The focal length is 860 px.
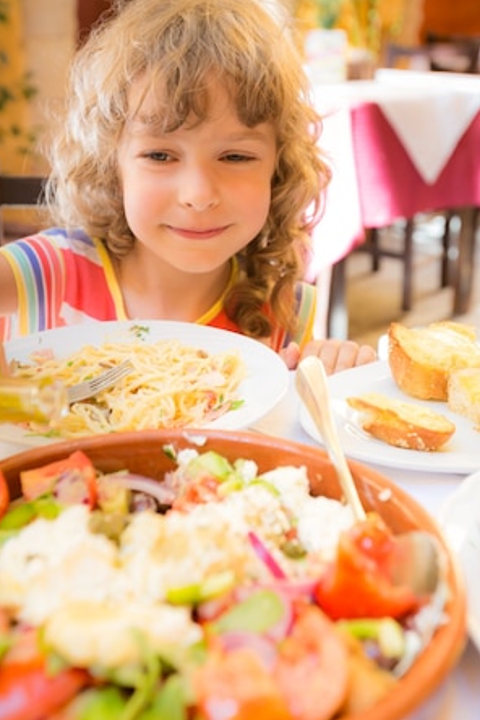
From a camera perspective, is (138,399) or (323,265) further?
(323,265)

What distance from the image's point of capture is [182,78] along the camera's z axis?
121cm

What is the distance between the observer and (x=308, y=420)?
2.84 ft

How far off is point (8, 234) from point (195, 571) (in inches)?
79.4

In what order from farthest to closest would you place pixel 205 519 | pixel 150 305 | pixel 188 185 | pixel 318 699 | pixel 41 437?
1. pixel 150 305
2. pixel 188 185
3. pixel 41 437
4. pixel 205 519
5. pixel 318 699

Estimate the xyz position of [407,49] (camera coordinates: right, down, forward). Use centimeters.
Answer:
(91, -168, 459)

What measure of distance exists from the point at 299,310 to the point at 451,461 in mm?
740

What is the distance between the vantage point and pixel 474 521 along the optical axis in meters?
0.68

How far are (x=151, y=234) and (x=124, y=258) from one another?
207mm

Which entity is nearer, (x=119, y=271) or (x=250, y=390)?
(x=250, y=390)

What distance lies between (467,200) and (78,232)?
2417 mm

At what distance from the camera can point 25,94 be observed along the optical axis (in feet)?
14.4

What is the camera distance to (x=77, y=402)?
3.05ft

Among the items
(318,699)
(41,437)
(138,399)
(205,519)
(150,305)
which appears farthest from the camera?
(150,305)

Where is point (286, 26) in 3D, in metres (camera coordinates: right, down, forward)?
(0.08, -0.56, 1.43)

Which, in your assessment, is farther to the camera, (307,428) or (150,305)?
(150,305)

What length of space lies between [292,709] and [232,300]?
3.51 ft

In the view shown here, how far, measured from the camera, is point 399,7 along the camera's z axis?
643 centimetres

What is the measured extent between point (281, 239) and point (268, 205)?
0.17 meters

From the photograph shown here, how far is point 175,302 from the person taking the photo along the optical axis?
1.46 meters

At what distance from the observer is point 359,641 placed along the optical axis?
19.3 inches

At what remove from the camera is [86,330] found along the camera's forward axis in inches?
41.6

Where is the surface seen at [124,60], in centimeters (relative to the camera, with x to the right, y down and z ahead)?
(-17, -45, 127)
